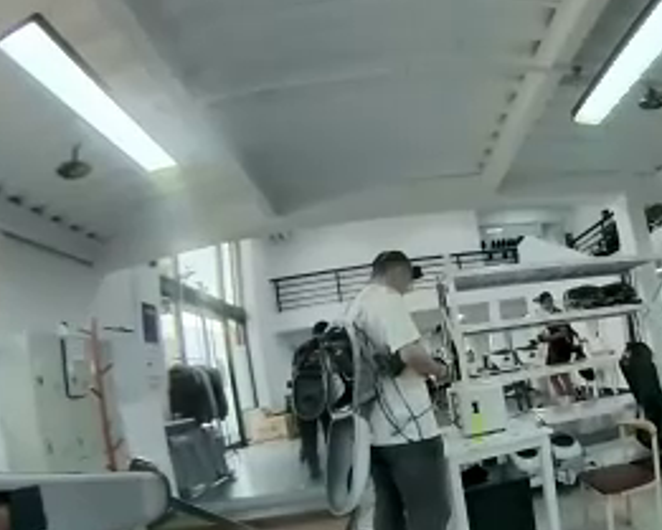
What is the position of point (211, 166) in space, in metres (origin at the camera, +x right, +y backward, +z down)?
(-0.869, -2.960, -0.718)

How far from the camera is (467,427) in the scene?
67.42 inches

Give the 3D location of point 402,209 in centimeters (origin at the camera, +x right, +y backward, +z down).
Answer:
(59.5, -338.0, -49.5)

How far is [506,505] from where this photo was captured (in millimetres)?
1594

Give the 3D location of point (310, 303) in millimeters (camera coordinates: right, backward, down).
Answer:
(-321, -6121, 577)

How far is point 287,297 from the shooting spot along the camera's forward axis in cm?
621.2

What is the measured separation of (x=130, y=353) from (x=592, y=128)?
182.33 inches

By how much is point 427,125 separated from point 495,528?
264.0cm

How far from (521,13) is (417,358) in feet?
5.915

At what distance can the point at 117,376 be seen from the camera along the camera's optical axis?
3552mm

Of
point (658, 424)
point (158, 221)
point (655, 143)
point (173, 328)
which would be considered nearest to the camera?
point (658, 424)

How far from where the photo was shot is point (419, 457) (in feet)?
4.773

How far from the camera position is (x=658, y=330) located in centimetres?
257.9

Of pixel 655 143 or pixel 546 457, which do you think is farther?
pixel 655 143

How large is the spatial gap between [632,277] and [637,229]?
528mm

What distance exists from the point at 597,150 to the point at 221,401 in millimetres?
5088

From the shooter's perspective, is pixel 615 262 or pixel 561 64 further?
pixel 615 262

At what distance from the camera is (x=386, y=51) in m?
2.060

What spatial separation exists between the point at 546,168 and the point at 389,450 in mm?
2941

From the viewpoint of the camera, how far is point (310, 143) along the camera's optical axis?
2.831 metres

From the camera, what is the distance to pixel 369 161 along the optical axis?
122.28 inches

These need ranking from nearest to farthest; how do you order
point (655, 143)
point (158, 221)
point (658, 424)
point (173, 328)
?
point (658, 424) < point (655, 143) < point (158, 221) < point (173, 328)
